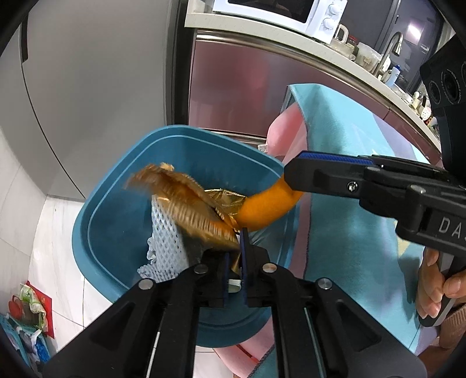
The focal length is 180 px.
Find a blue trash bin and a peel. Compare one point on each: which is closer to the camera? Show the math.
Blue trash bin: pixel (116, 186), depth ≈ 16.0 cm
Peel: pixel (265, 209), depth ≈ 12.1 cm
Comparison: 12.1 < 16.0
Closer to the camera: peel
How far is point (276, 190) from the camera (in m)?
0.11
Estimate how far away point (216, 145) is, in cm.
21.5
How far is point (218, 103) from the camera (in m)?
0.49
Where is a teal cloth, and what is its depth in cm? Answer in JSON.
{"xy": [349, 203], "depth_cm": 12.5}
